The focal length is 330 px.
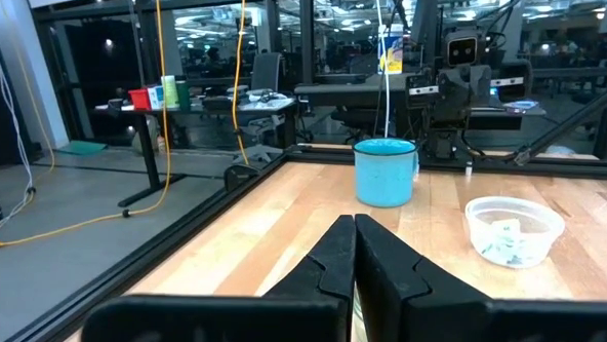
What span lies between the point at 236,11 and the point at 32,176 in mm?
2711

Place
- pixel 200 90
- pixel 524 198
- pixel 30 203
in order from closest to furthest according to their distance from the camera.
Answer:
pixel 524 198 → pixel 200 90 → pixel 30 203

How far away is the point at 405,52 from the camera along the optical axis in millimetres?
1361

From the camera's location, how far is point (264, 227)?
516 millimetres

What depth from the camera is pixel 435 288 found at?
6.0 cm

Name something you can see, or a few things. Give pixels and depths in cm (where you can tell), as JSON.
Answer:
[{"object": "plastic cup", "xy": [514, 229]}, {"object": "teal mug", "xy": [386, 172], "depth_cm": 53.0}]

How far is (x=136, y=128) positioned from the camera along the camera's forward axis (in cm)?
275.4

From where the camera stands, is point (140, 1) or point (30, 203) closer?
point (30, 203)

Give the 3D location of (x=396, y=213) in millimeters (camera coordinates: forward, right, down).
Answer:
(539, 152, 69)

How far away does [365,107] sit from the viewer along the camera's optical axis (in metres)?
1.087

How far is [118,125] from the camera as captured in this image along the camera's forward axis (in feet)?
13.849

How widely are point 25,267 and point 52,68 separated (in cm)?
324.0

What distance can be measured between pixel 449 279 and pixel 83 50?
5005 mm

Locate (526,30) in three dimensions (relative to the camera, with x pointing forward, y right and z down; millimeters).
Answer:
(3090, 2144, -1350)

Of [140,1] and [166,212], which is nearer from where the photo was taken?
[166,212]

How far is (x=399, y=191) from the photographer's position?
549 mm

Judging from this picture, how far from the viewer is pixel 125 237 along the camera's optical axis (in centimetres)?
215.1

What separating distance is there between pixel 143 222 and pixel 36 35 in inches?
127.94
